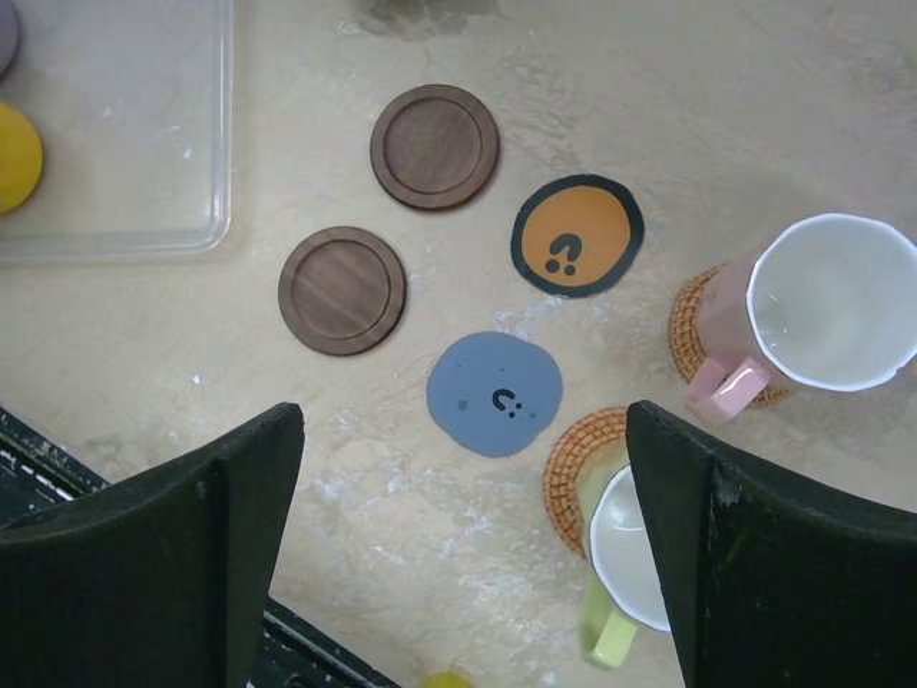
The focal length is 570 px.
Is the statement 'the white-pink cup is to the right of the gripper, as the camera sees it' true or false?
true
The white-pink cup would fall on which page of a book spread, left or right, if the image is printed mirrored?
left
